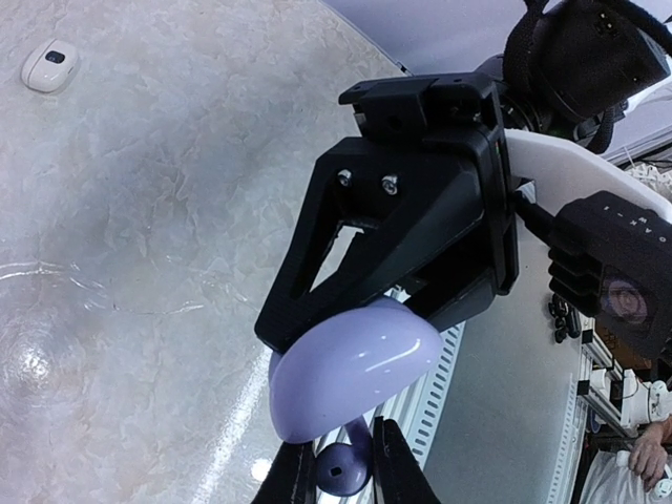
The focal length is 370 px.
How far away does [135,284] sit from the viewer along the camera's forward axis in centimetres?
24.7

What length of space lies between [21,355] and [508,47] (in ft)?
1.14

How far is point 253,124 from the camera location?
0.34m

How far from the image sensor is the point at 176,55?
0.31m

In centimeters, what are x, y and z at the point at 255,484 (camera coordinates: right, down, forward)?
(-6.5, 18.4, 25.1)

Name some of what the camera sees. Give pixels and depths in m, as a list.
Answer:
- lilac charging case (352, 372): 0.078 m

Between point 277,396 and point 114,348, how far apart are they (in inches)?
8.20

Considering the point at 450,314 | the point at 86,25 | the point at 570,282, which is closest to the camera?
the point at 570,282

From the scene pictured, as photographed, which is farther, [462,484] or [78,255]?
[462,484]

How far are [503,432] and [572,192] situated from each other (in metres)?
0.43

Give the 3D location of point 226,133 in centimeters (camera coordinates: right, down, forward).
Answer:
(-10.3, -11.0, 32.3)

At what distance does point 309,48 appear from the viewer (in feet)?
1.37

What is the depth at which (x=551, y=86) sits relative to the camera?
0.465ft

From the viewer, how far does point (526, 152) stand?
0.12m

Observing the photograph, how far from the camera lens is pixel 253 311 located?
294 millimetres

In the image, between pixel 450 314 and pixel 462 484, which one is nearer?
pixel 450 314

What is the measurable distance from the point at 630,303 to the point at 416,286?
0.08 metres

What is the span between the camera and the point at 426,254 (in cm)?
10.6
